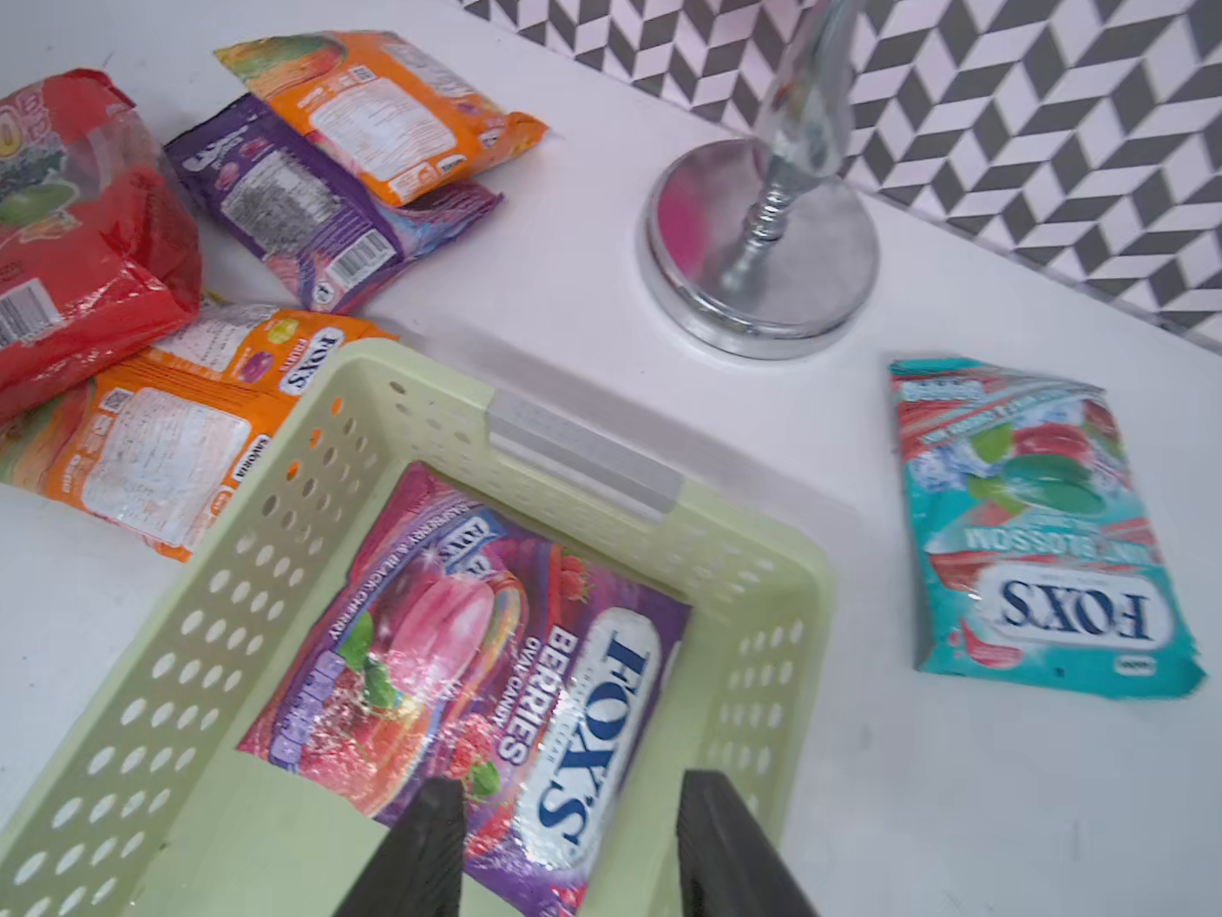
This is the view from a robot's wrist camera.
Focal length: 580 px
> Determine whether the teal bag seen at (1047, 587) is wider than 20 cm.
nope
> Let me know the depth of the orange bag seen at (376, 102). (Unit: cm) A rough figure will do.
36 cm
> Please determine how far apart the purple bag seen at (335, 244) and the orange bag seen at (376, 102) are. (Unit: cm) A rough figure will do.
10 cm
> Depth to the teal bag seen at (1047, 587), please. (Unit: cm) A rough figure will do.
29 cm
